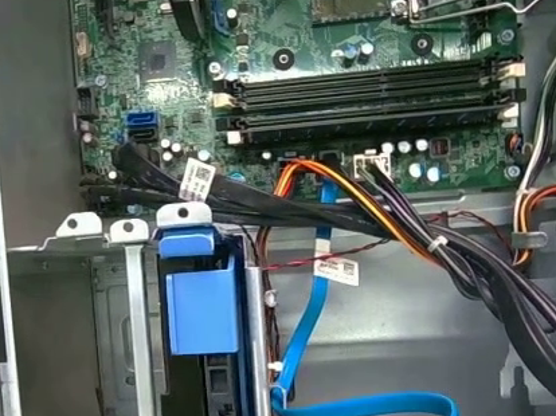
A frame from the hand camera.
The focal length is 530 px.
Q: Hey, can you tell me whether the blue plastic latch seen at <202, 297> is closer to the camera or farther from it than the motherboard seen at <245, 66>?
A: closer
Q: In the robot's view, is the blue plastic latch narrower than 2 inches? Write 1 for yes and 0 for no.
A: 1
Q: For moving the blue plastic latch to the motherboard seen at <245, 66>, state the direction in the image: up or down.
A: up
